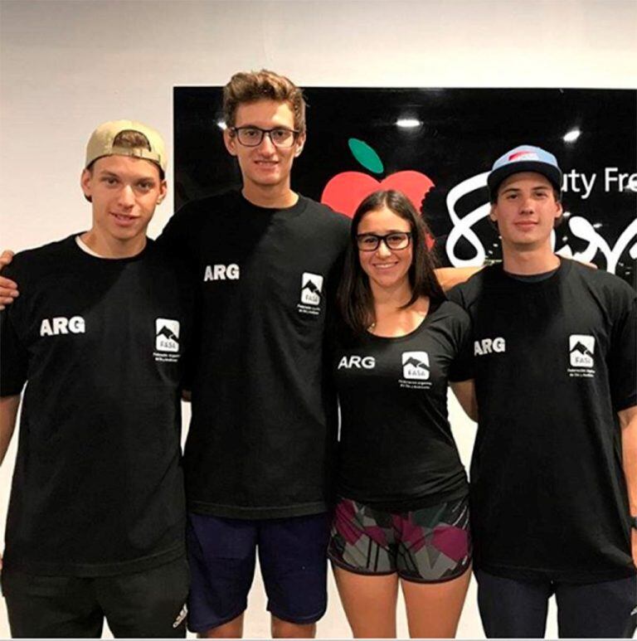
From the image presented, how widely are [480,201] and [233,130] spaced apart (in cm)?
124

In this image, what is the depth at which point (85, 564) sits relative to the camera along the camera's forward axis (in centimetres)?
156

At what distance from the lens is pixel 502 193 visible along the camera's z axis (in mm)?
1763

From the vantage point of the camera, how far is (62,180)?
2676 millimetres

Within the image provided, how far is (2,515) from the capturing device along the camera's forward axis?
2.67 m

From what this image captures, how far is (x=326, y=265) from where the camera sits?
1.80 metres

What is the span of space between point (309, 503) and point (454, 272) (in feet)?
2.73

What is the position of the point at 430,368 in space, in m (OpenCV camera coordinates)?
(0.28, 0.12, 1.69)

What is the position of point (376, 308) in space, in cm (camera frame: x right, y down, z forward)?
(16, -3, 182)

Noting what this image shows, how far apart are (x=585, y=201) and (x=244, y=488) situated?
1.83m

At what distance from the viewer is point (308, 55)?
2641mm

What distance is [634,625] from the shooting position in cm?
172

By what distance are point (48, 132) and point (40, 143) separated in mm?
55

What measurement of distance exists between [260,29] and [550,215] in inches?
59.2

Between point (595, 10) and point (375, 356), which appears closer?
point (375, 356)

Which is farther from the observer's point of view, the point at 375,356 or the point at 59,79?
the point at 59,79

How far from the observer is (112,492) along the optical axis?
1569mm

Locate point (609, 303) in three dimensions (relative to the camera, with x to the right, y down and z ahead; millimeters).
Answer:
(746, -45, 1714)

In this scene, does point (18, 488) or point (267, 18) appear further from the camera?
point (267, 18)

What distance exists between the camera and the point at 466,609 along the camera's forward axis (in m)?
2.76

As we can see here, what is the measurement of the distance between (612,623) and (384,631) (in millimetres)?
571
